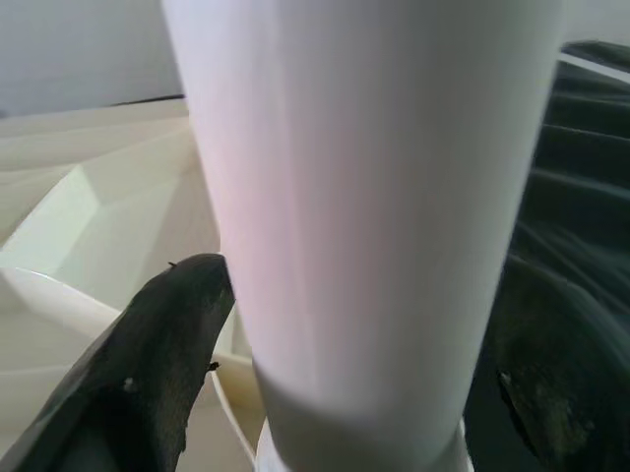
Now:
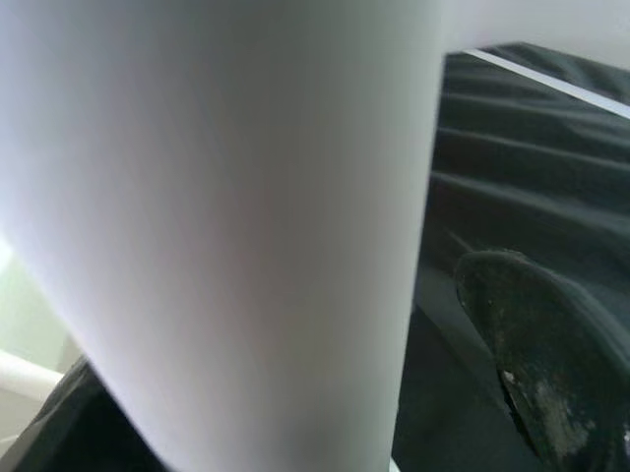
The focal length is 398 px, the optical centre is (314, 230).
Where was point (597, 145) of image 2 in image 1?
out of view
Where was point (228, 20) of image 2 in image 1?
out of view
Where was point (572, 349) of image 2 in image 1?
on the gripper
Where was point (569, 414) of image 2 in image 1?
on the gripper
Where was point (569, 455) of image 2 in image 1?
on the gripper
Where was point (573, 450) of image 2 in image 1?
on the gripper
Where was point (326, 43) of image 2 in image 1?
out of view
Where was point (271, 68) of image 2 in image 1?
out of view
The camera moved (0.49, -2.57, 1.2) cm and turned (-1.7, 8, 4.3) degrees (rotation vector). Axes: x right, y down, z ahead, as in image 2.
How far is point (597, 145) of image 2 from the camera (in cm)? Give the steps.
Same point in image 1: out of view, so can't triangulate
Depth by eye ~ 84.0 cm
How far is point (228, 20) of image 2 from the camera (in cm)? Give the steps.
Same point in image 1: out of view, so can't triangulate
Depth by eye ~ 7.0 cm
